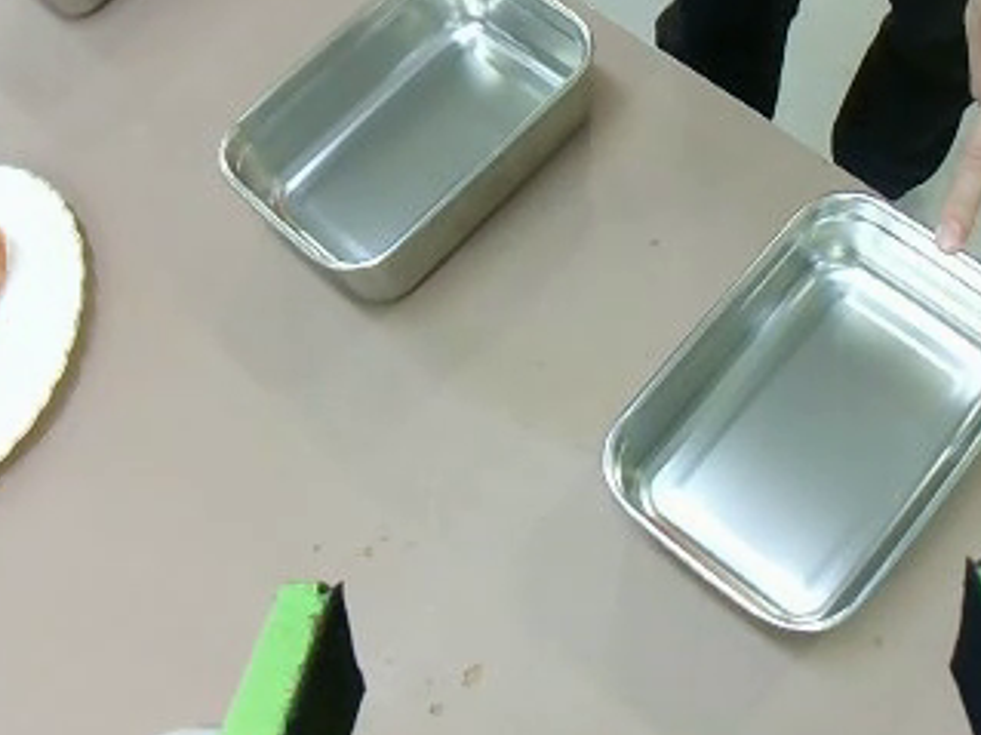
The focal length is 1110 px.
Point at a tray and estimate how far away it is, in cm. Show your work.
Location: (798, 441)
Edge pixels: (695, 566), (948, 257)
Apparent size = sqrt((948 - 695)^2 + (566 - 257)^2) = 399 px
True size: about 18.1 cm
Distance = focal length * true size / apparent size = 1110 * 18.1 / 399 = 50.4 cm
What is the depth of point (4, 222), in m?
0.608
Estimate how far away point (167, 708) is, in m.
0.482
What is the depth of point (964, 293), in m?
0.489
